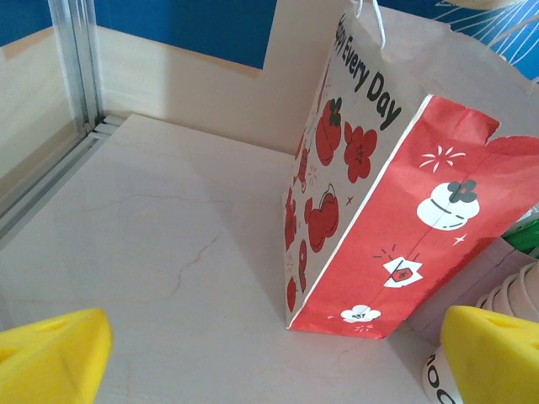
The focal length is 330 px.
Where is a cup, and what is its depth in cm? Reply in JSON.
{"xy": [440, 387], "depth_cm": 30.5}
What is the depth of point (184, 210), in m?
0.43
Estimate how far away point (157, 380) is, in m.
0.28
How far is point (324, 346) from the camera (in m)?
0.34
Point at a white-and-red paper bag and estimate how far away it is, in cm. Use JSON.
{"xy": [408, 180], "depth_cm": 20.3}
